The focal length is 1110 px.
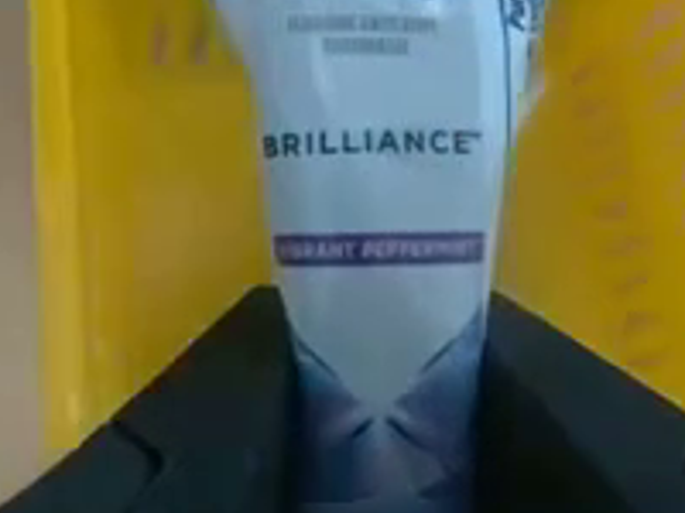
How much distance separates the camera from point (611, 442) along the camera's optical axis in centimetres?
7.5

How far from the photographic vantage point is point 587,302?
214 mm

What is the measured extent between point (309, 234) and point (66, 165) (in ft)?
0.22

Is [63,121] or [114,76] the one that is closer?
[63,121]

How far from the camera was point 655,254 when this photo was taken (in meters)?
0.20

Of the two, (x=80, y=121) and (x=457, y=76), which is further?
(x=80, y=121)

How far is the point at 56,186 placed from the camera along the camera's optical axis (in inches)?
5.64

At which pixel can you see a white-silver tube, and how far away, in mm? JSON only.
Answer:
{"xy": [361, 117], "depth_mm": 86}

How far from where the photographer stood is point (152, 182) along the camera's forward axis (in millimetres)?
202

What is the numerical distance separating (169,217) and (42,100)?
5.8cm

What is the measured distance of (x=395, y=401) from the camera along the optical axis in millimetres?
87

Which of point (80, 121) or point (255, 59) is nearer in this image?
point (255, 59)

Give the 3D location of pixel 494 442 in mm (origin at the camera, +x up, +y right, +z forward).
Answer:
(-14, 12, 90)

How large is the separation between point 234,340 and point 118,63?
0.365 feet

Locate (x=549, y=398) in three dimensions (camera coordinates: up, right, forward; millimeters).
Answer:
(-10, 15, 82)

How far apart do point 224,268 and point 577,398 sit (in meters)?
0.13

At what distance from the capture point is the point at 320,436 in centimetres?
8.7

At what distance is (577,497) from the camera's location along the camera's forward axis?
75 mm
